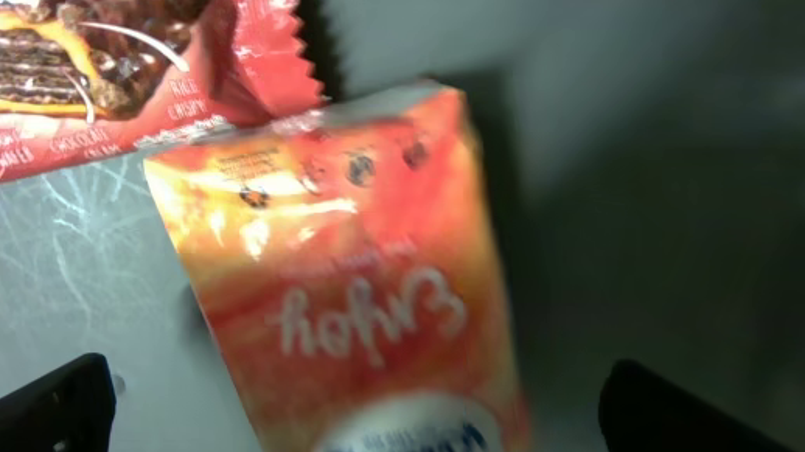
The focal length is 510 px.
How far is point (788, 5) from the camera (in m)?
0.098
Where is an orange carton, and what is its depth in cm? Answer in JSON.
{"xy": [324, 212], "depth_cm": 7.9}
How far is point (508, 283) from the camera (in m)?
0.114
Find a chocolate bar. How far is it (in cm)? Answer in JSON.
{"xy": [50, 14], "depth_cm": 8.2}
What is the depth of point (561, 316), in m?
0.117
